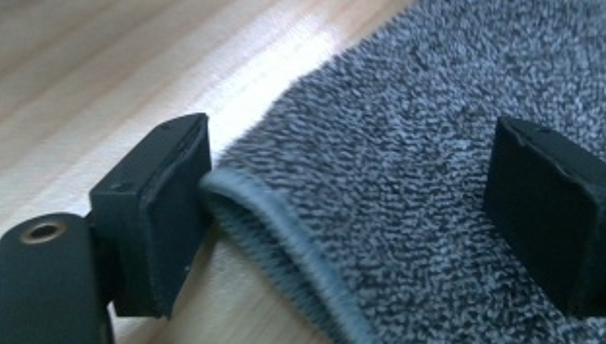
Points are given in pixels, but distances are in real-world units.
Straight-line distance, the spot at pixel (150, 187) to the spot at pixel (441, 288): 6.4cm.
The segment joining the spot at pixel (443, 224) and the spot at pixel (603, 131) has a length of 6.5cm.
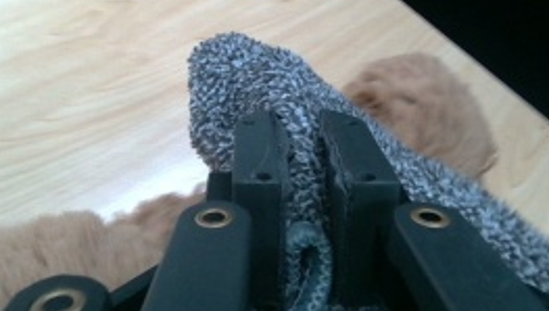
Straight-line distance, the spot at pixel (524, 99) to the grey knitted cloth located at (295, 115): 40.8cm.
The segment joining the spot at pixel (15, 176) and the spot at pixel (157, 280) has a length of 18.6cm.
